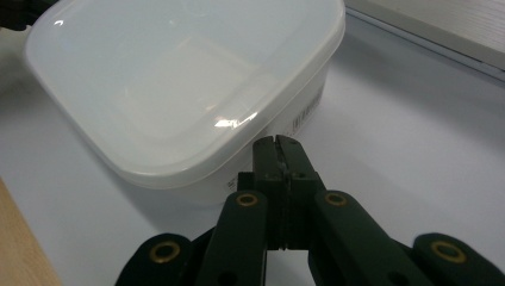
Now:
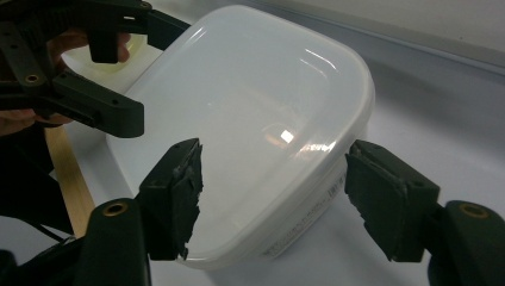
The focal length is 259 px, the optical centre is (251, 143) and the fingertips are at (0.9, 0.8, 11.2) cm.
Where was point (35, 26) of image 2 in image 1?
out of view
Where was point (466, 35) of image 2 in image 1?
[403, 6]
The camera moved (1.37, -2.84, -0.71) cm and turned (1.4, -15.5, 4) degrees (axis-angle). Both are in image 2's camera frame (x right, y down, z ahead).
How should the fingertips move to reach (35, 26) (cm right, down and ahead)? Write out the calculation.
Same point in image 1: out of view, so can't triangulate
Depth ~ 13.9 cm
Right of the camera = (x - centre x) * depth / focal length = (35 - 251) * 13.9 / 259 = -11.6 cm
Down from the camera = (y - centre y) * depth / focal length = (26 - 143) * 13.9 / 259 = -6.3 cm
From the fingertips = (right, down, depth) - fingertips = (-11.6, -6.3, 13.9) - (0.9, 0.8, 11.2) = (-12.5, -7.1, 2.7) cm
Between the fingers? no
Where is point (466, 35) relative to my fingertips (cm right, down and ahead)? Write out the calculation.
Same point in image 1: (403, 6)
Lens distortion: small
Without the rotation = (403, 6) rotated by (-1.4, 15.5, -4) degrees = (501, -31)
Shift in y = -31 - 35 = -66 px
Pixels from centre = -31 - 143 = -174 px
Depth = (focal length * move down - pixels from centre * move ahead) / shift = (259 * (-2.84) - (-174) * (-0.71)) / (-66) = (-735.56 - 123.54) / (-66) = -859.1 / (-66) = 13.0 cm
Right of the camera = (x - centre x) * depth / focal length = (466 - 251) * 13.0 / 259 = 10.8 cm
Down from the camera = (y - centre y) * depth / focal length = (35 - 143) * 13.0 / 259 = -5.4 cm
From the fingertips = (right, down, depth) - fingertips = (10.8, -5.4, 13.0) - (0.9, 0.8, 11.2) = (9.9, -6.2, 1.8) cm
Between the fingers? no
